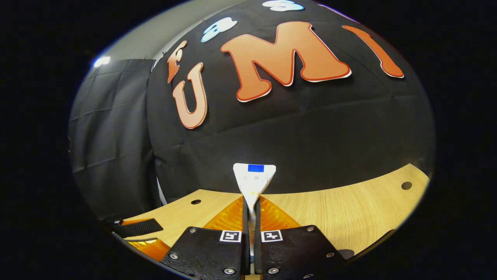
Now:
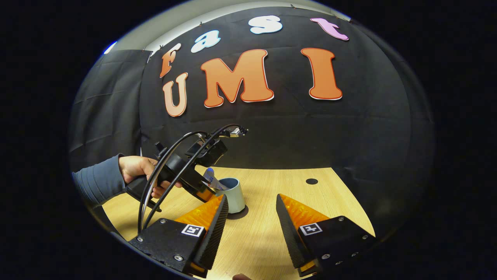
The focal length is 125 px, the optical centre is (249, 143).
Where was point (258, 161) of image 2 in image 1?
[339, 178]
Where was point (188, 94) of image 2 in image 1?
[207, 90]
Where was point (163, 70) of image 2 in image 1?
[170, 73]
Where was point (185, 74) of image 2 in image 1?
[199, 64]
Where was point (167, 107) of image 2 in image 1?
[181, 118]
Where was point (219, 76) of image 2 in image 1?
[254, 52]
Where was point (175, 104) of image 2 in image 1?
[191, 110]
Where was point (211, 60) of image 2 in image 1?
[234, 39]
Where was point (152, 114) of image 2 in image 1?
[164, 130]
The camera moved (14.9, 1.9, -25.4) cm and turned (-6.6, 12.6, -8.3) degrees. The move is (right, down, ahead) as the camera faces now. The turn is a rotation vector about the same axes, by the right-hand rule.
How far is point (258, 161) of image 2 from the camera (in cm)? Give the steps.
In image 1: (339, 178)
Lens distortion: too large to triangulate
Depth by eye ~ 62.7 cm
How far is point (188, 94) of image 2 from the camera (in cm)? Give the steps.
In image 1: (207, 90)
Lens distortion: too large to triangulate
Depth by eye ~ 59.6 cm
